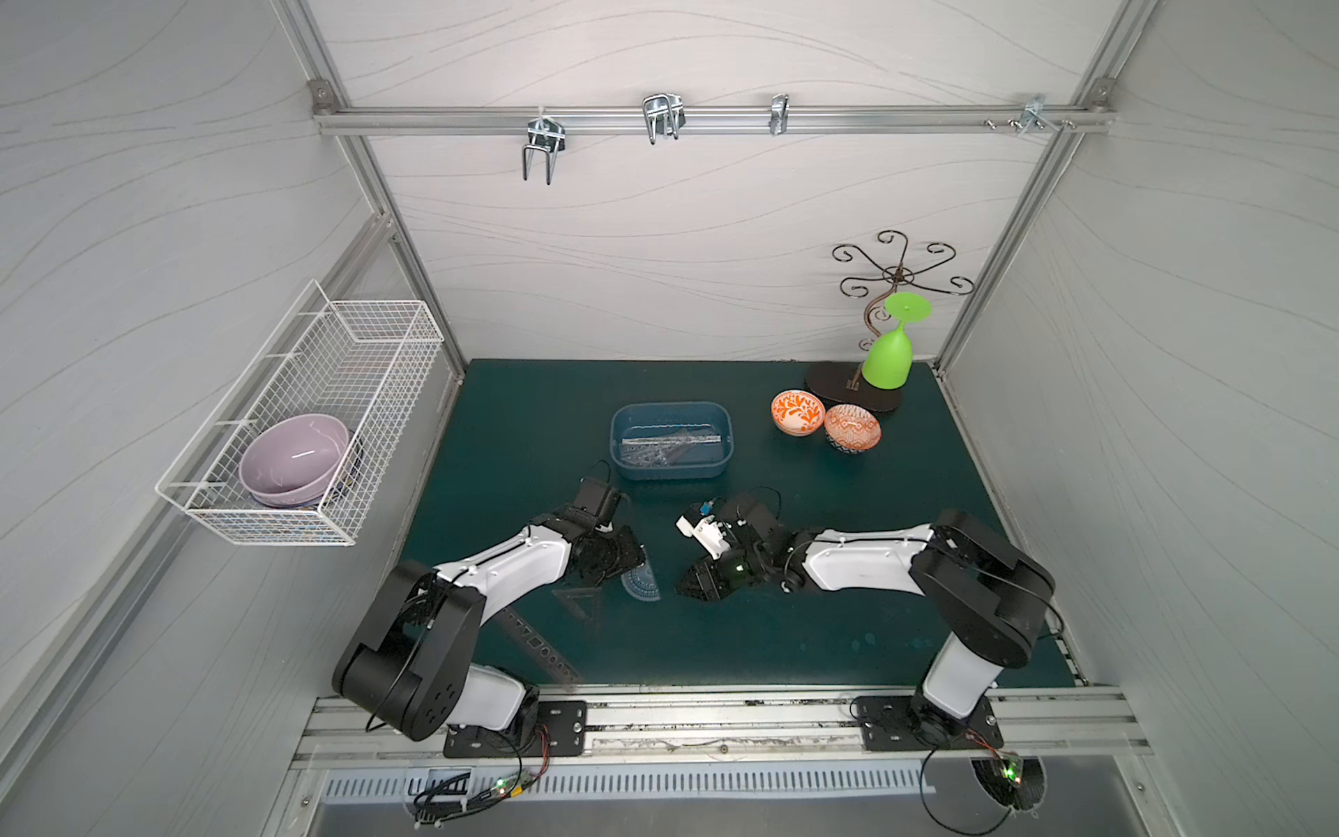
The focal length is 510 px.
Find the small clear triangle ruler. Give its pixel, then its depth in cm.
(589, 609), 86.8 cm
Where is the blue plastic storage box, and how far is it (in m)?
(649, 440), 1.080 m
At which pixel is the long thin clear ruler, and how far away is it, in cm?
(663, 440), 107.7 cm
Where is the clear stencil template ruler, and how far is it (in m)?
(659, 451), 1.064 m
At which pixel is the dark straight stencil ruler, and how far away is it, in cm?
(555, 661), 81.5 cm
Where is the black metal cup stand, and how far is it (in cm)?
(842, 385), 117.3 cm
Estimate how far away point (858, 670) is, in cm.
81.1
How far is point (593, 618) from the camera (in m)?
0.858
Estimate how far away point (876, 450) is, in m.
1.025
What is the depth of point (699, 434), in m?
1.089
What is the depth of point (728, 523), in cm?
73.5
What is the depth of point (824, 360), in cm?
126.8
